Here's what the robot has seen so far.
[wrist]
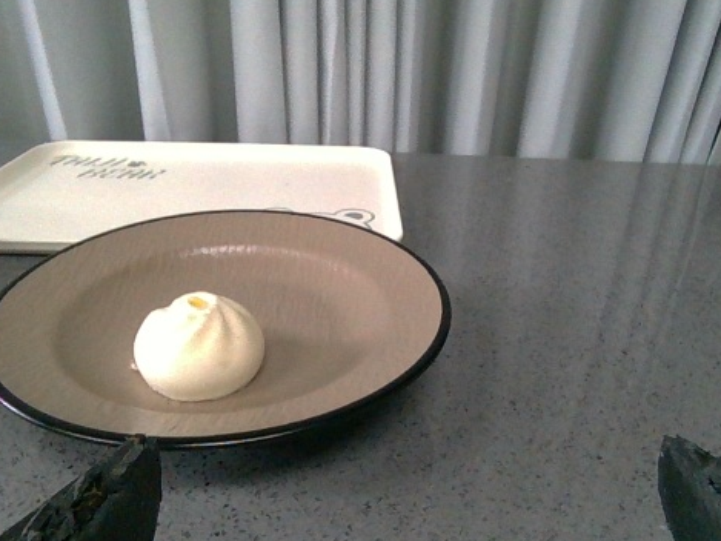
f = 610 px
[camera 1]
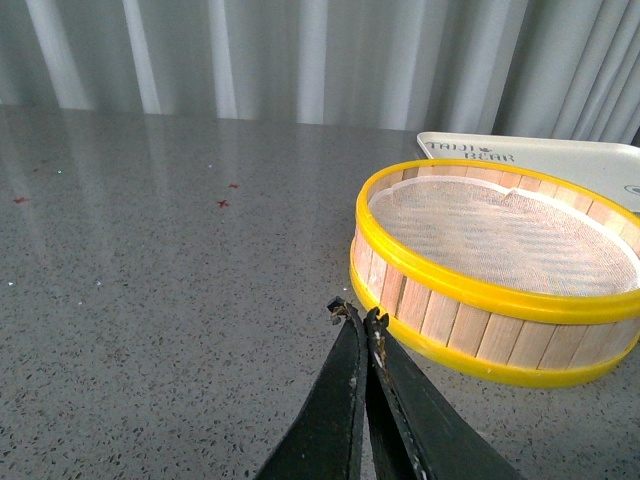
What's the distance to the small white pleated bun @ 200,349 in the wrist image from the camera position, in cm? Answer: Around 26.0 cm
